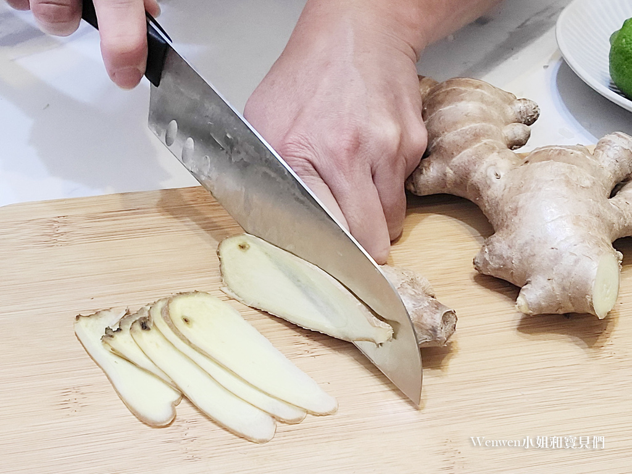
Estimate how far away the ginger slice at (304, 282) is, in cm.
26.6
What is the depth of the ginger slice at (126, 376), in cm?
24.6
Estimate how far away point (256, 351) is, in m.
0.250
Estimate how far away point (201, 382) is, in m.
0.241
